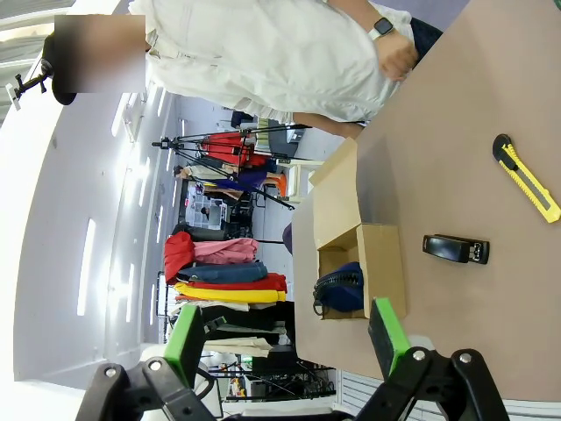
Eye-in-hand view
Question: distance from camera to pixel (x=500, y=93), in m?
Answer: 0.352

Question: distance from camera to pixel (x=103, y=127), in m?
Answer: 3.304

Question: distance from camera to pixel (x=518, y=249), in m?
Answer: 0.328

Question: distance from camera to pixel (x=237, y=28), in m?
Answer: 0.592

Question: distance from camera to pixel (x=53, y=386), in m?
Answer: 1.622

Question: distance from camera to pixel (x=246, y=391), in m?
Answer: 2.911

